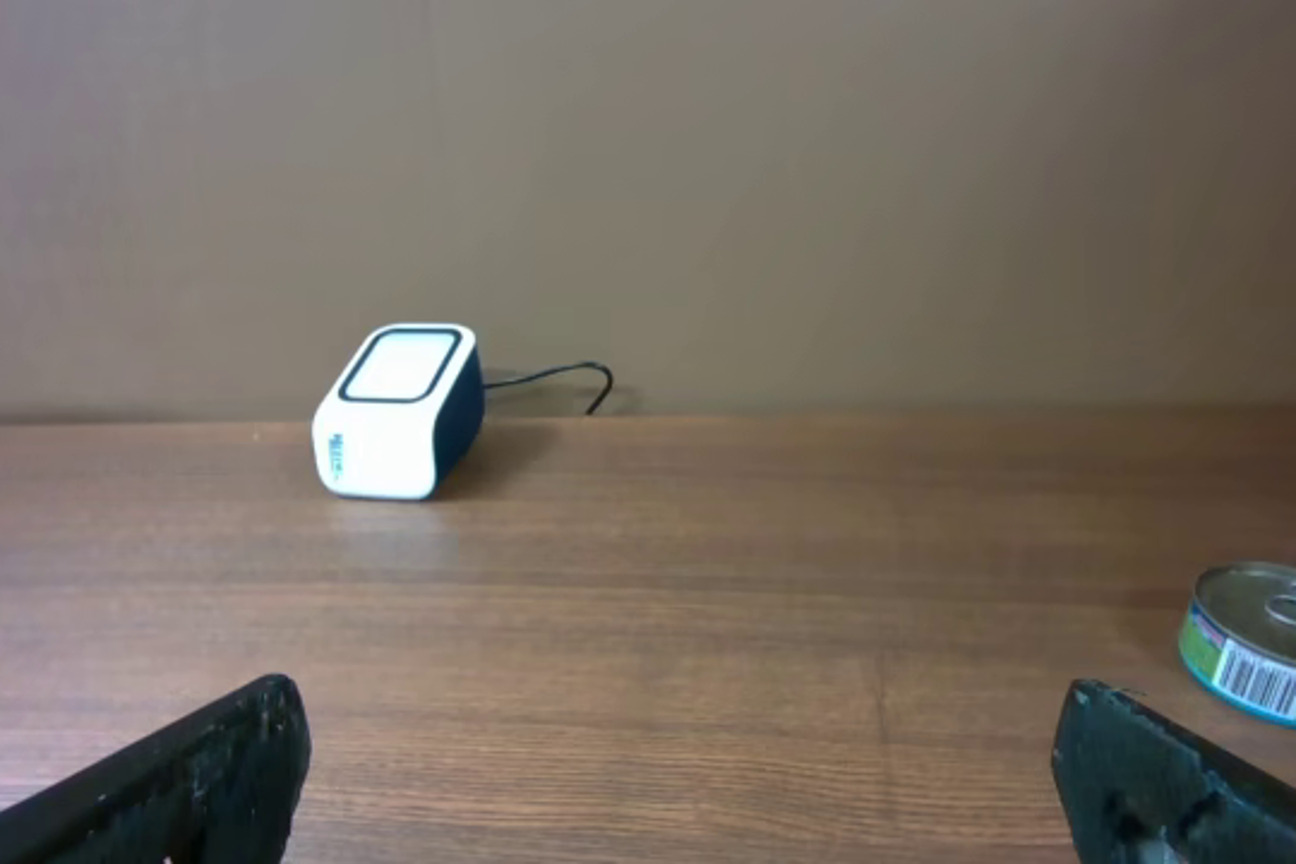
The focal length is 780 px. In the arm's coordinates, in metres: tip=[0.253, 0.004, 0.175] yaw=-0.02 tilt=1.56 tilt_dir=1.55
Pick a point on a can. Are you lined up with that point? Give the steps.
Can: pixel (1290, 639)
Where the gripper would land if lowered vertically: below the picture
Error right in the picture ≈ 0.253 m
Error up in the picture ≈ 0.191 m
Picture right, in the arm's axes = (cos(yaw), sin(yaw)) = (cos(-0.02), sin(-0.02)) = (1.000, -0.020)
Picture up, in the arm's axes = (-sin(yaw), cos(yaw)) = (0.020, 1.000)
Move = error right × picture right + error up × picture up = 0.253 × (1.000, -0.020) + 0.191 × (0.020, 1.000) = (0.257, 0.186) m
New position = tip + move = (0.253, 0.004) + (0.257, 0.186) = (0.510, 0.190) m
Length of the move = √(0.257² + 0.186²) = 0.317 m
Lined up (within 0.02 m)? 0.317 ≥ 0.02, so no
